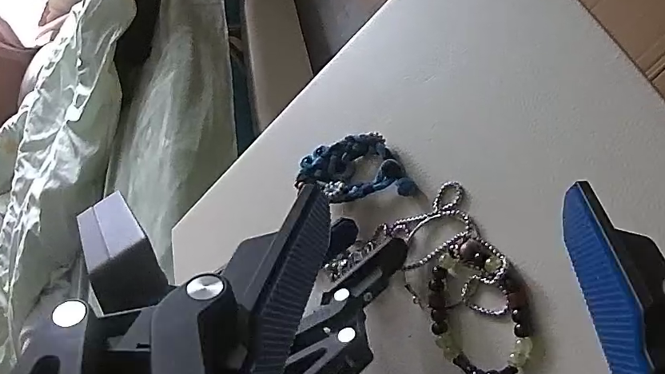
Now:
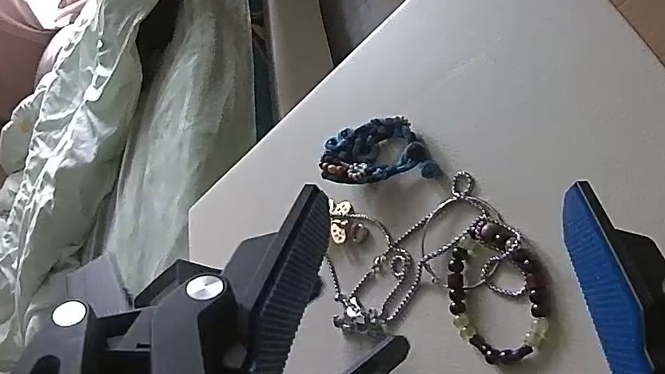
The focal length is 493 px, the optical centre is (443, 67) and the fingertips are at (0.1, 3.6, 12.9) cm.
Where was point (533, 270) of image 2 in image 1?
[514, 290]
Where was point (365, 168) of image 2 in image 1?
[341, 186]
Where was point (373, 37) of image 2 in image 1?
[345, 50]
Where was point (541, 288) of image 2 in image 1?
[523, 308]
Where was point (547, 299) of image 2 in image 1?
[529, 318]
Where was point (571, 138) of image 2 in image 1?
[545, 146]
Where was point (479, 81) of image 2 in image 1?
[452, 93]
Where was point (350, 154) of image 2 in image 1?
[325, 172]
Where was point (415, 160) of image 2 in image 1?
[390, 177]
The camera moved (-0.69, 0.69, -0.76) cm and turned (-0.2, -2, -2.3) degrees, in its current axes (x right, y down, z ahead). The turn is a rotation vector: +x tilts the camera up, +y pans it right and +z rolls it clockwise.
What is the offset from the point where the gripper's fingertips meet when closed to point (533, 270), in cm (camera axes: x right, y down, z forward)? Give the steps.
Match in image 1: (514, 290)
Lens distortion: too large to triangulate
Estimated depth ≈ 21.5 cm
Right of the camera ≈ 4.2 cm
Down from the camera ≈ 9.6 cm
Offset = (right, down, depth) − fingertips = (4.2, 9.6, 21.5) − (0.1, 3.6, 12.9) = (4.1, 6.0, 8.6) cm
Between the fingers? no
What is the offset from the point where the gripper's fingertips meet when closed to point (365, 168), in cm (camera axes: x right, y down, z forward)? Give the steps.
Match in image 1: (341, 186)
Lens distortion: too large to triangulate
Estimated depth ≈ 29.9 cm
Right of the camera ≈ -4.8 cm
Down from the camera ≈ 6.3 cm
Offset = (right, down, depth) − fingertips = (-4.8, 6.3, 29.9) − (0.1, 3.6, 12.9) = (-4.9, 2.7, 17.0) cm
Between the fingers? no
